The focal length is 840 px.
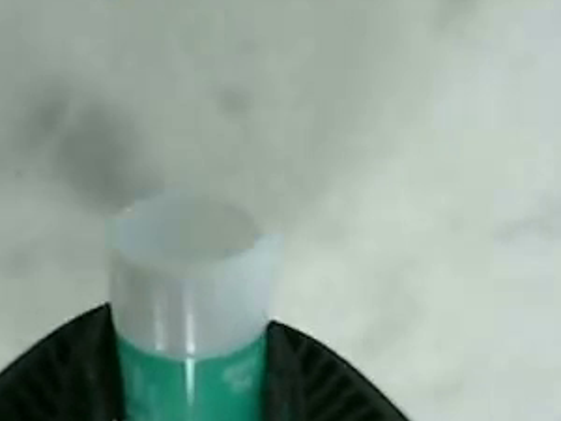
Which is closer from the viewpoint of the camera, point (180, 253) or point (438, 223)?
point (180, 253)

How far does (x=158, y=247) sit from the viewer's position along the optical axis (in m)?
0.117

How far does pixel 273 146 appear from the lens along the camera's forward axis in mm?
145

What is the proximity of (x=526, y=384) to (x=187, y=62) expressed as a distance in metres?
0.090

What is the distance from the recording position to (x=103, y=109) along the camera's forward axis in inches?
5.51

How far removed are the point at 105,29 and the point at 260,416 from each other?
6.6 centimetres

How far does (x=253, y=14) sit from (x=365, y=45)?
1.9 cm

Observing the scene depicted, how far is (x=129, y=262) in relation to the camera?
0.116 meters

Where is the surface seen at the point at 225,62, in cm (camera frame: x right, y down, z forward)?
(-0.9, -2.4, 13.9)

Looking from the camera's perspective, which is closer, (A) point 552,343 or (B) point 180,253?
(B) point 180,253

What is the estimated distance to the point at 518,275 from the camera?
0.157 metres

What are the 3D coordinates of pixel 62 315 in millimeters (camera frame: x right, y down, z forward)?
(-41, 20, 154)

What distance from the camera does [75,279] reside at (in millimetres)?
152

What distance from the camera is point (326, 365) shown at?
0.402 ft

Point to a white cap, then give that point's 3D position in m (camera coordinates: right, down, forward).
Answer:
(193, 290), at (-0.012, 0.011, 0.114)

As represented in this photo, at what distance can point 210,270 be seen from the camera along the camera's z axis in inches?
4.51

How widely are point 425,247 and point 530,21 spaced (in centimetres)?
4.2
